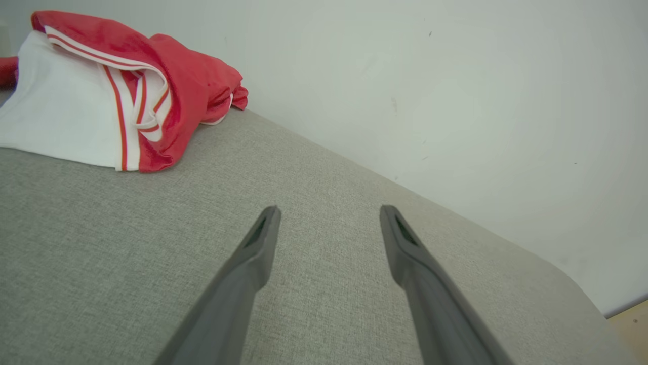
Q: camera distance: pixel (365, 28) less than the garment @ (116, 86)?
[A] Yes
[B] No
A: [B]
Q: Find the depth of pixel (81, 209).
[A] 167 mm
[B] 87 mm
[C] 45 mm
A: [A]
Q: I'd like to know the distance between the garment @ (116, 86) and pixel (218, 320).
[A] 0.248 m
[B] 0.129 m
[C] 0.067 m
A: [A]
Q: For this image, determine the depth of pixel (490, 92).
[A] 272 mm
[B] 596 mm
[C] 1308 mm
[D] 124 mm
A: [B]
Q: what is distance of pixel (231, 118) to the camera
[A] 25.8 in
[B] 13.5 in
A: [B]
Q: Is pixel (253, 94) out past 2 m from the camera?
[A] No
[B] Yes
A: [A]
